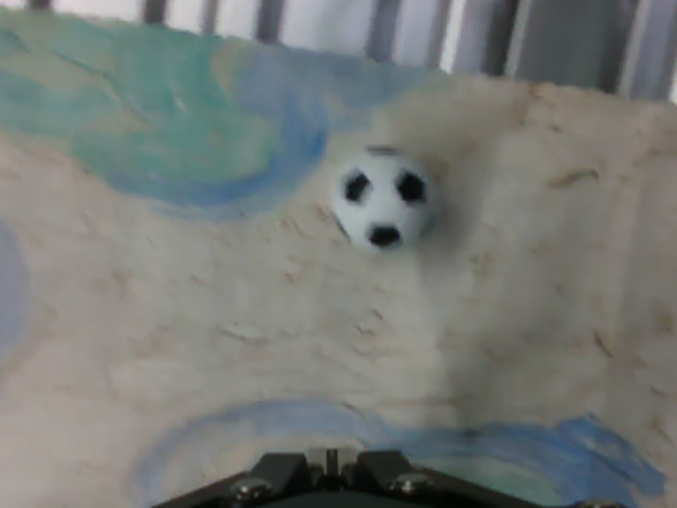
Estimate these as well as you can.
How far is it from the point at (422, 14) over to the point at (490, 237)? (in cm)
Approx. 7.5 centimeters
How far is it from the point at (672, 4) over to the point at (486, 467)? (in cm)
Approx. 15.9 centimeters
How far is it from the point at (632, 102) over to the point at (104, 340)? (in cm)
Approx. 18.9 centimeters
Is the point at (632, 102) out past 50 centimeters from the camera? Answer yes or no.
No
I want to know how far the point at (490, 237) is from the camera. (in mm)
Approx. 277 millimeters
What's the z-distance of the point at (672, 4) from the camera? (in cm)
Approx. 26.6 centimeters
